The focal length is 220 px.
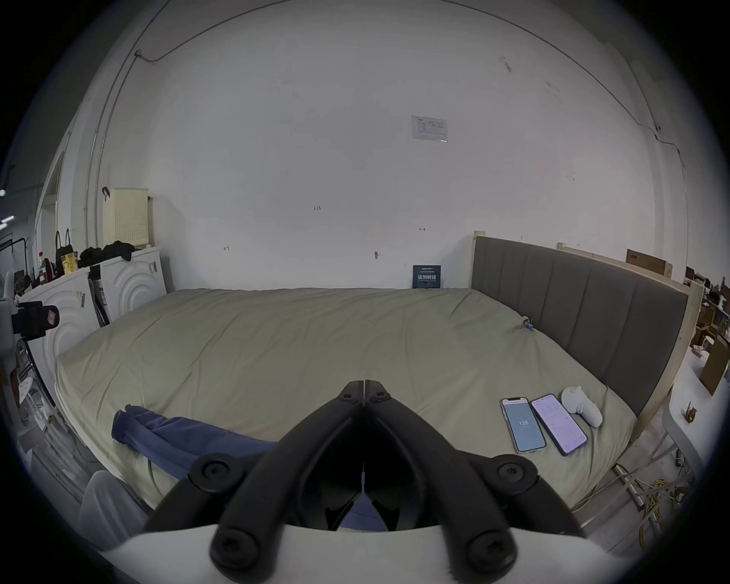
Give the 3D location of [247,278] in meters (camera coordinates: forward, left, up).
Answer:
(1.289, 0.777, 0.088)

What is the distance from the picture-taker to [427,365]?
0.524 metres

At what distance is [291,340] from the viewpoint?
0.649m

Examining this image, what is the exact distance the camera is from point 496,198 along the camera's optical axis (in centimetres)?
113.7

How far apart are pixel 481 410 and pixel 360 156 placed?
1.285m

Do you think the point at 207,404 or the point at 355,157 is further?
the point at 355,157

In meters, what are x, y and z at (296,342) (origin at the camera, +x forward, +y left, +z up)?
(0.640, 0.215, -0.157)

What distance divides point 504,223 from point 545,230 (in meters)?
0.406

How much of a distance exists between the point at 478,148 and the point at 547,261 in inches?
37.02

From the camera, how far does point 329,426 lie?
0.070 m

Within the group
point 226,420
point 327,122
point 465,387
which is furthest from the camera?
point 327,122

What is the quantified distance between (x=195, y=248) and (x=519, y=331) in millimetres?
1904

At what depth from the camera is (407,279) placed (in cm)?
130.2

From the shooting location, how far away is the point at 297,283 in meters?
1.298

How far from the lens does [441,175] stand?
1115 mm

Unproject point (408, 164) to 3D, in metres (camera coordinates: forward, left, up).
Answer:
(1.100, -0.253, 0.741)

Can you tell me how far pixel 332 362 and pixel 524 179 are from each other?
63.40 inches

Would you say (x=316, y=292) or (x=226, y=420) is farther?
(x=316, y=292)

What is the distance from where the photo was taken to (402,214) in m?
1.190

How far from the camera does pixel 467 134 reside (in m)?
1.019

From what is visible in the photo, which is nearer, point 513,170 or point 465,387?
point 465,387

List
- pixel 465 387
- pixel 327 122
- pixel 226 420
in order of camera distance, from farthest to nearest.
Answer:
pixel 327 122 → pixel 465 387 → pixel 226 420

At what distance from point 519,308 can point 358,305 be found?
0.683 m
